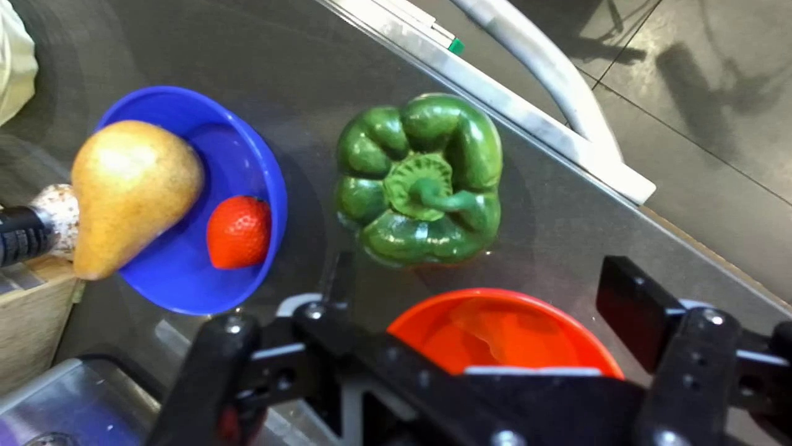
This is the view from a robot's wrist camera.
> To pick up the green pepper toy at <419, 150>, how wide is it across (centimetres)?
About 6.6 cm, judging by the image.
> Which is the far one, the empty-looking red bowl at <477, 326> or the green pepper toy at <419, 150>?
Farther: the empty-looking red bowl
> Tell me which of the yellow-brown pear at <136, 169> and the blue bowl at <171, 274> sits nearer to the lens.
Closer: the yellow-brown pear
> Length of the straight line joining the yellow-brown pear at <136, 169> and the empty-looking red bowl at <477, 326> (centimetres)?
approx 21.5 cm
